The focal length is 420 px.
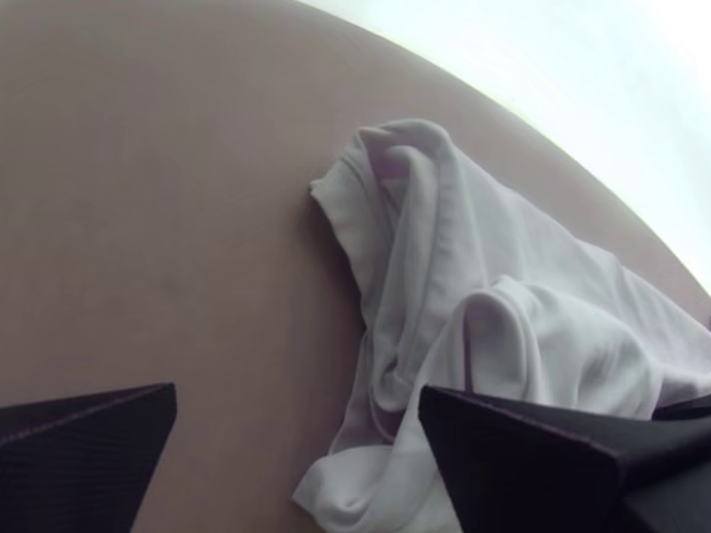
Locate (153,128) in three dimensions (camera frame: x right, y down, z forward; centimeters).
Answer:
(-9.1, -6.6, 16.8)

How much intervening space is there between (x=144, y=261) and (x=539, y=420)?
6.01 inches

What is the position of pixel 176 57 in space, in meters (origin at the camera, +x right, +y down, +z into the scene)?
(-0.088, -0.110, 0.180)

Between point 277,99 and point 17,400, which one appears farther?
point 277,99

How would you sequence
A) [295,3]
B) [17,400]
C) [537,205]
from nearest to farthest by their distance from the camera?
[17,400] < [295,3] < [537,205]

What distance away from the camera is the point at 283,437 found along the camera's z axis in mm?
166

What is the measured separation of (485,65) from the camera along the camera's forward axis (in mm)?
351

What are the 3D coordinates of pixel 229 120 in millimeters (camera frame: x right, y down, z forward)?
(-59, -71, 186)

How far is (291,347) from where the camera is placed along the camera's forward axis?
17.6cm

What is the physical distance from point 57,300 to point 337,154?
150 mm

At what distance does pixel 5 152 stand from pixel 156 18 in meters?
0.109

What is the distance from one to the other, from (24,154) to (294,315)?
147 mm

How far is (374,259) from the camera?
18.4 cm

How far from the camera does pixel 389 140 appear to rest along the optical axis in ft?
0.579

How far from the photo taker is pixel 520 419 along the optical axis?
0.223ft

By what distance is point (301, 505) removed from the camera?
6.29 inches

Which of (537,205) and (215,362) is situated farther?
(537,205)

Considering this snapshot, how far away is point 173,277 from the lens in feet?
0.524

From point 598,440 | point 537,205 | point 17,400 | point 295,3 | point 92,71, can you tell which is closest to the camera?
point 598,440

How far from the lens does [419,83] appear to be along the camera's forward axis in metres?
0.249

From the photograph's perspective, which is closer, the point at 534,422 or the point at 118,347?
the point at 534,422

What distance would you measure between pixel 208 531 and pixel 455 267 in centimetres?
14.9

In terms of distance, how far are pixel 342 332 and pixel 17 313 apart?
14.4 centimetres
